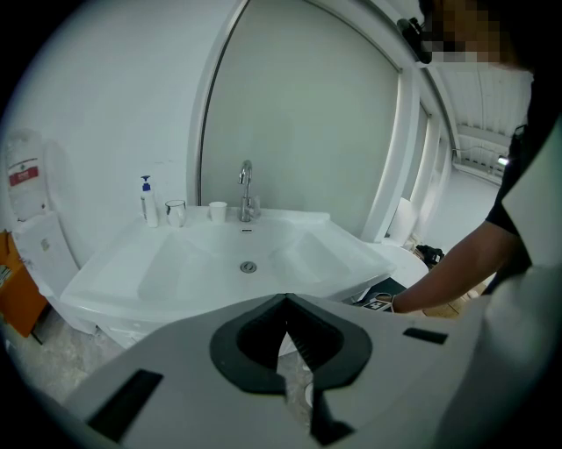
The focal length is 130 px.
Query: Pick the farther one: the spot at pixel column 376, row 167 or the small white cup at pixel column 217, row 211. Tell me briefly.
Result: The spot at pixel column 376, row 167 sits farther back.
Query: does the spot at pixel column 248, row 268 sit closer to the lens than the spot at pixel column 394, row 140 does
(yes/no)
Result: Yes.
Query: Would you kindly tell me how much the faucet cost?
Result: I'm sorry, but the photo can't tell me the faucet's price.
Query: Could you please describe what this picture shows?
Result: A wide-angle view over a dark gripper shows a white washbasin with a few items along its back edge, while a person's arm reaches in from the right.
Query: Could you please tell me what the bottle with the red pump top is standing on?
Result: The pump top is blue; it's on the basin's edge.
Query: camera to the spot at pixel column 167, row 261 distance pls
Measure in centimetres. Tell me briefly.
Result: Its depth is about 33.9 centimetres.
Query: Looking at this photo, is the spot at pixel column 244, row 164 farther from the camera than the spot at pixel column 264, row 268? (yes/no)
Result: No.
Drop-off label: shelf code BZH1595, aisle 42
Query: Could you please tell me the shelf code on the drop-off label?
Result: BZH1595
